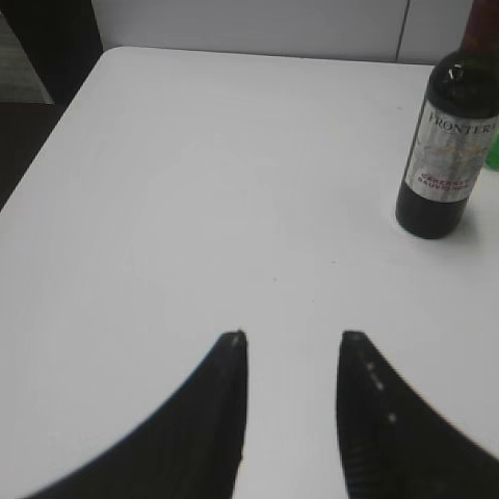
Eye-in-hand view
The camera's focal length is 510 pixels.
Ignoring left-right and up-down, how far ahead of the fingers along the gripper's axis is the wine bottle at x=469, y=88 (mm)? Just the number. 262
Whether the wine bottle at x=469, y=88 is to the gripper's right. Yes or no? yes
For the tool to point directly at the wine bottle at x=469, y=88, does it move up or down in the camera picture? up
